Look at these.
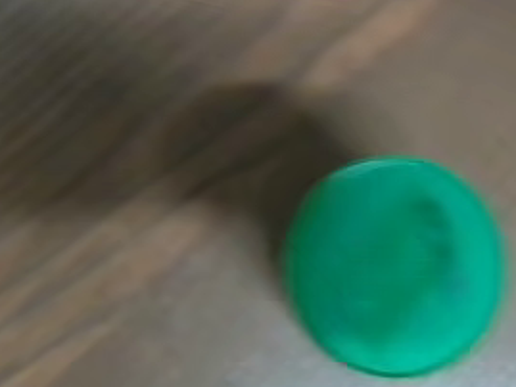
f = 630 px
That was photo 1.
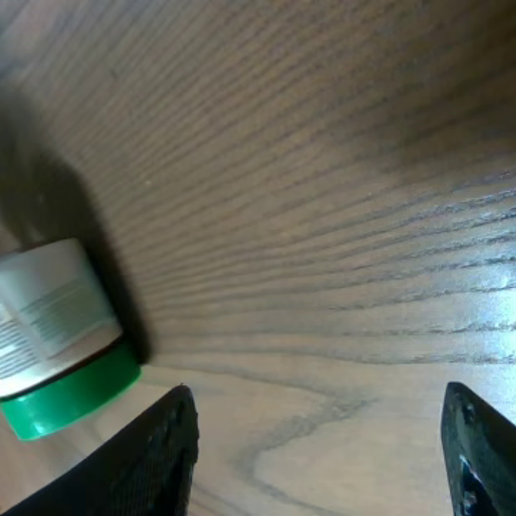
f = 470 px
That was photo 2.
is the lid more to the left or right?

left

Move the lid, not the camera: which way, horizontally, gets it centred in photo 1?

left

